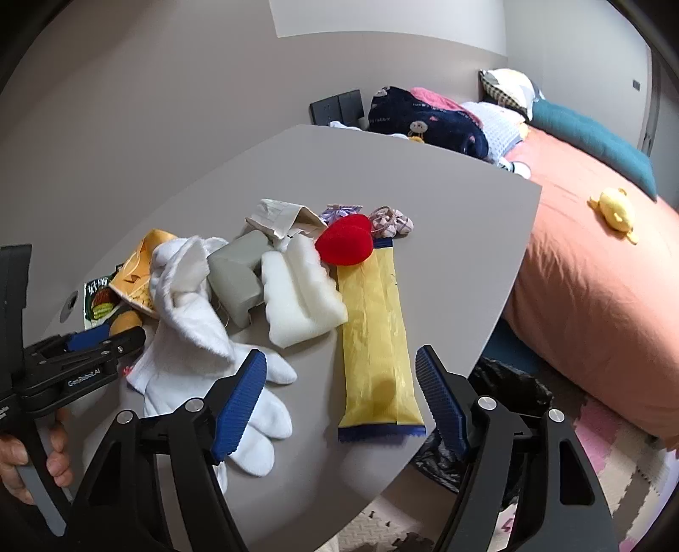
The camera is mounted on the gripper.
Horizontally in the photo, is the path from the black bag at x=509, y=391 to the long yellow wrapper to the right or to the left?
left
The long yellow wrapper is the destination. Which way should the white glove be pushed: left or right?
right
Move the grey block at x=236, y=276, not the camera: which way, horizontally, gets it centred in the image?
right
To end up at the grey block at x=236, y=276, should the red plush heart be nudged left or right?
left
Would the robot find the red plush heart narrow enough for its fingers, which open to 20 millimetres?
no
